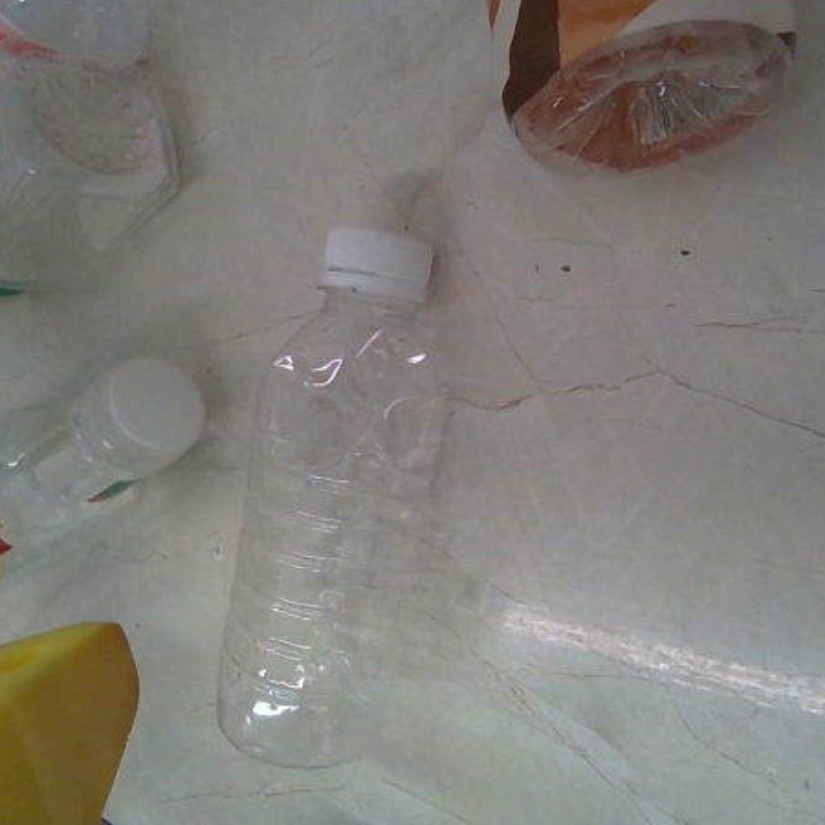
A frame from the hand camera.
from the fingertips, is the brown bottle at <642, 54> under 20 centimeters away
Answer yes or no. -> Yes.
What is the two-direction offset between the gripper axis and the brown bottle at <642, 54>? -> 2.9 centimeters to the right, 6.9 centimeters up.
